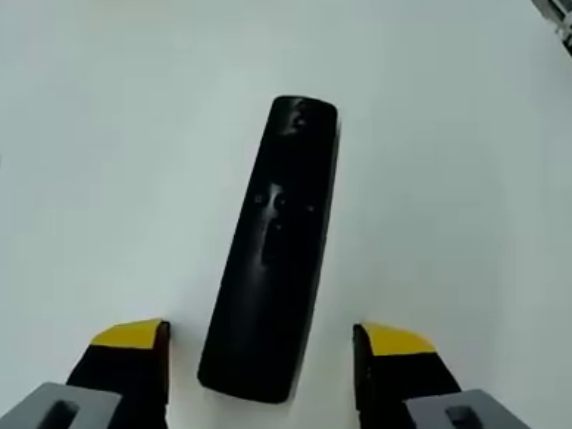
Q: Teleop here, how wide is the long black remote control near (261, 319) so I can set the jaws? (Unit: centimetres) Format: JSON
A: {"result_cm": 4.0}
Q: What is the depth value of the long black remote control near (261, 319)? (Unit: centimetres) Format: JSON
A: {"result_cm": 11.6}
